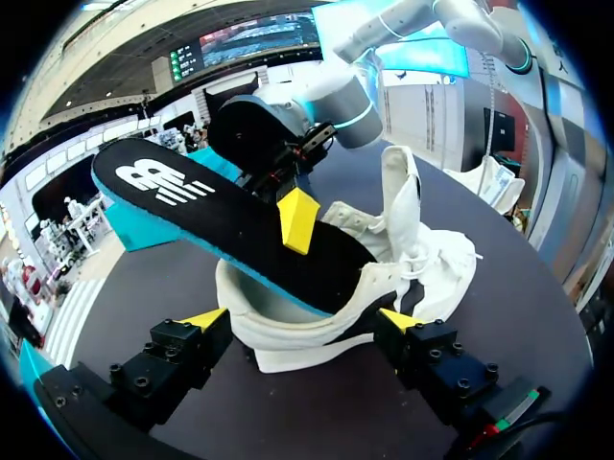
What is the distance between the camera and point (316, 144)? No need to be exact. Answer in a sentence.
Point (316, 144) lies at roughly 17 centimeters from the camera.

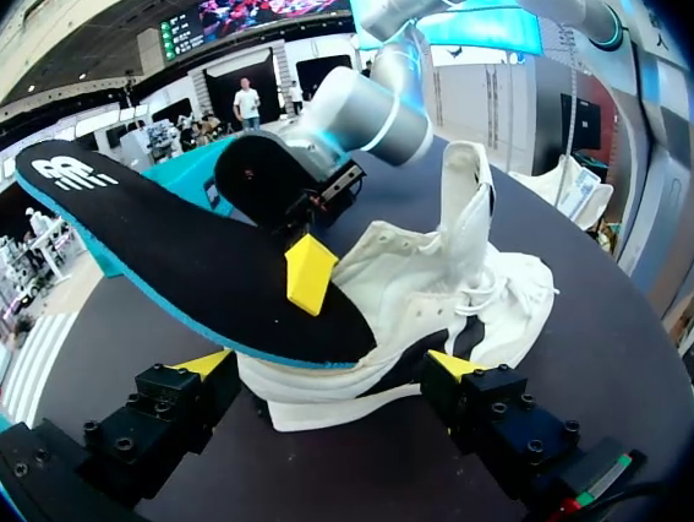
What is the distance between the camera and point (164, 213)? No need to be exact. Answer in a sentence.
Point (164, 213) lies at roughly 9 centimeters from the camera.

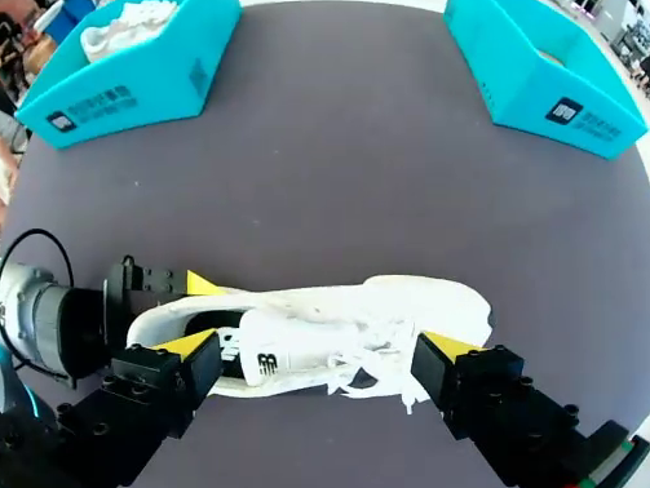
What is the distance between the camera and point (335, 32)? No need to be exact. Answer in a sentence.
Point (335, 32) lies at roughly 35 centimeters from the camera.

